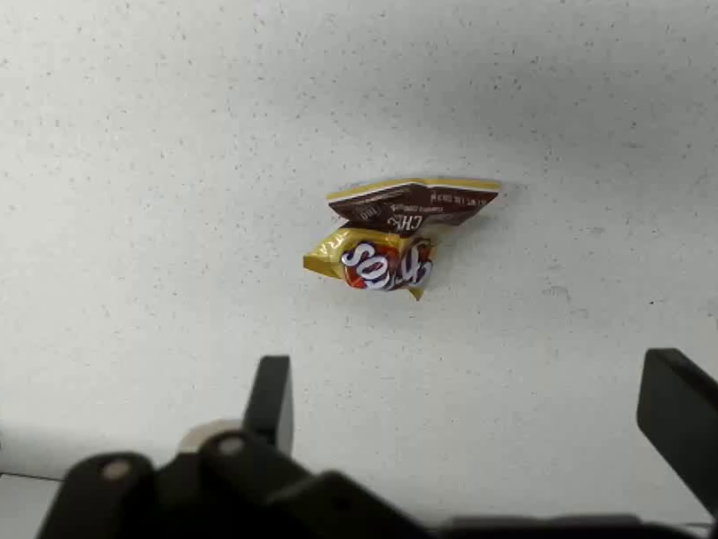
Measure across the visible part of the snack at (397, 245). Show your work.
Actual size ≈ 8.5 cm
Endpoints: (389, 290), (409, 179)
Apparent size = √((409 - 389)² + (290 - 179)²) = 113 px
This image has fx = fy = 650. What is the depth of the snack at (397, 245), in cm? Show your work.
Distance = focal length · actual size / apparent size = 650 · 8.5 / 113 = 48.9 cm
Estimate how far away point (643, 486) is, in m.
0.680
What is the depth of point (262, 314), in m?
0.586
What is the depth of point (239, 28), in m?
0.449
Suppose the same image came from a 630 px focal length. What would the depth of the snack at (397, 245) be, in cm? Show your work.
Distance = focal length · actual size / apparent size = 630 · 8.5 / 113 = 47.4 cm
